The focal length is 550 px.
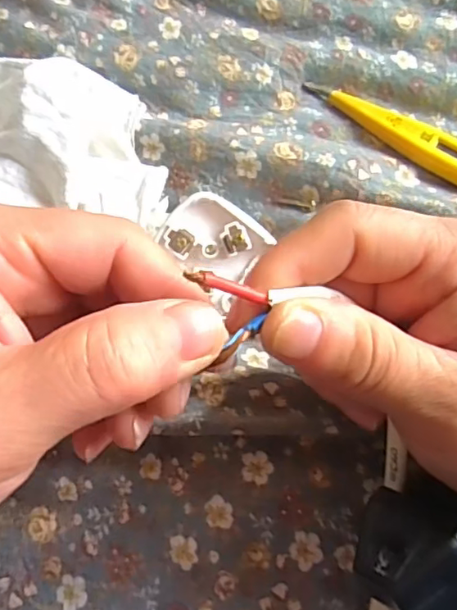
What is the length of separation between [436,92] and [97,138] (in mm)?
165

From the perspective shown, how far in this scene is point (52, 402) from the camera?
0.12 meters

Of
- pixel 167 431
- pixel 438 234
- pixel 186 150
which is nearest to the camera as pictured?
pixel 438 234

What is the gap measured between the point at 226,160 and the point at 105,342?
0.494 ft

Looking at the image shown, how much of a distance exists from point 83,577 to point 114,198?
154mm

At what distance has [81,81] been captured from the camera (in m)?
0.26

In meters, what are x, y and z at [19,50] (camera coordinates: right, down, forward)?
(-0.102, -0.125, 0.274)

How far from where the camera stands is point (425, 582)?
0.521 ft

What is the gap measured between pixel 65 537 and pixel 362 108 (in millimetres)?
225

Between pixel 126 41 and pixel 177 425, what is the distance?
18.5 centimetres

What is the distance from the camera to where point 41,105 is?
237 millimetres

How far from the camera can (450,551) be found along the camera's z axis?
0.16m

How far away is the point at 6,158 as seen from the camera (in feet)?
0.81

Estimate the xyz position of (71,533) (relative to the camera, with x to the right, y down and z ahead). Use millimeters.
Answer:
(-60, 87, 224)

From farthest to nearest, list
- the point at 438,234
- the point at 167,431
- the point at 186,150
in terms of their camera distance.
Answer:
the point at 186,150 > the point at 167,431 > the point at 438,234

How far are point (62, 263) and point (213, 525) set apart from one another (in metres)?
0.12

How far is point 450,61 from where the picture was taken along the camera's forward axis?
0.858 ft

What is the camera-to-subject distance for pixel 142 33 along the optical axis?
26.9cm

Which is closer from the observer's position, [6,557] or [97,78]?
[6,557]

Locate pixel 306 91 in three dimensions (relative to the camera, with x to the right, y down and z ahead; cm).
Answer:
(3.9, -10.6, 26.5)

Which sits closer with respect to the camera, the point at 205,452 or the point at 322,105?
the point at 205,452

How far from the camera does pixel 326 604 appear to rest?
207mm

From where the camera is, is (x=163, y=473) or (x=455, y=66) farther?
(x=455, y=66)
